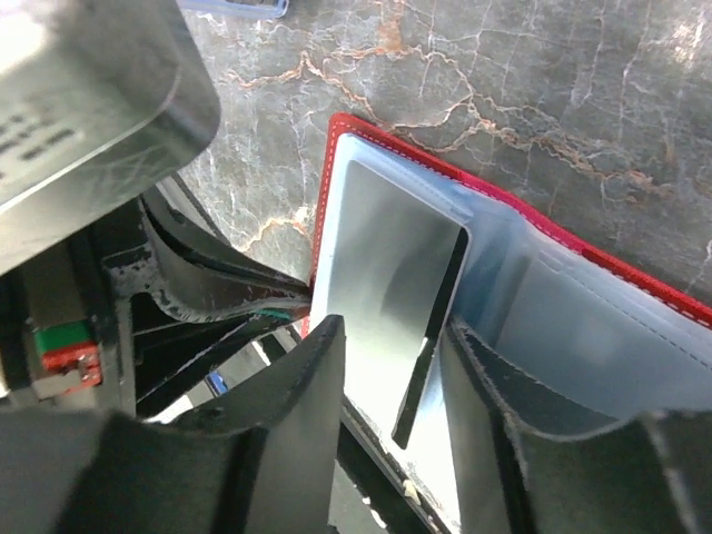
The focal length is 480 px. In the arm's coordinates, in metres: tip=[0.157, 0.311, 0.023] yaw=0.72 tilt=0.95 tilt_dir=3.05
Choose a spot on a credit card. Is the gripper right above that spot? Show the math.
Credit card: pixel (384, 244)
Spot straight below the gripper: (404, 319)
Offset right in the picture: about -0.009 m
Offset up in the picture: about 0.024 m
Picture right, in the arm's axes = (cos(yaw), sin(yaw)) = (cos(0.72), sin(0.72)) = (0.752, 0.659)
Picture up, in the arm's axes = (-sin(yaw), cos(yaw)) = (-0.659, 0.752)
Move = offset right * picture right + offset up * picture up = -0.009 * (0.752, 0.659) + 0.024 * (-0.659, 0.752) = (-0.023, 0.012) m
Goal = tip + move = (0.157, 0.311) + (-0.023, 0.012) = (0.134, 0.323) m
Length of the move = sqrt((-0.023)^2 + 0.012^2) = 0.026 m
Lined up (within 0.02 m)? 0.026 >= 0.02, so no
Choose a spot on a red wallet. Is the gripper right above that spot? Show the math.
Red wallet: pixel (594, 324)
Spot straight below the gripper: (404, 319)
Offset right in the picture: about 0.059 m
Offset up in the picture: about 0.014 m
Picture right, in the arm's axes = (cos(yaw), sin(yaw)) = (cos(0.72), sin(0.72)) = (0.752, 0.659)
Picture up, in the arm's axes = (-sin(yaw), cos(yaw)) = (-0.659, 0.752)
Move = offset right * picture right + offset up * picture up = 0.059 * (0.752, 0.659) + 0.014 * (-0.659, 0.752) = (0.035, 0.049) m
Goal = tip + move = (0.157, 0.311) + (0.035, 0.049) = (0.192, 0.360) m
Length of the move = sqrt(0.035^2 + 0.049^2) = 0.060 m
Lined up (within 0.02 m)? 0.060 >= 0.02, so no
